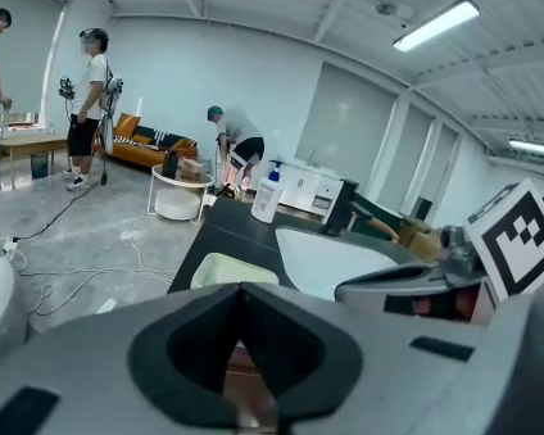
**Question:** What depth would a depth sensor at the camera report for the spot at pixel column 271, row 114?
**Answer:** roughly 2.76 metres

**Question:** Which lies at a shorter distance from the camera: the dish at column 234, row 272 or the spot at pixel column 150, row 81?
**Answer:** the dish at column 234, row 272

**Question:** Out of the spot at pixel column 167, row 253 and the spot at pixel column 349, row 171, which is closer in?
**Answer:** the spot at pixel column 167, row 253

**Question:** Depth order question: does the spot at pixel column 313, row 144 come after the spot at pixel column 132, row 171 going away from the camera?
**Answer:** yes

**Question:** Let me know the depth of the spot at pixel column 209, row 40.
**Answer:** roughly 2.17 metres

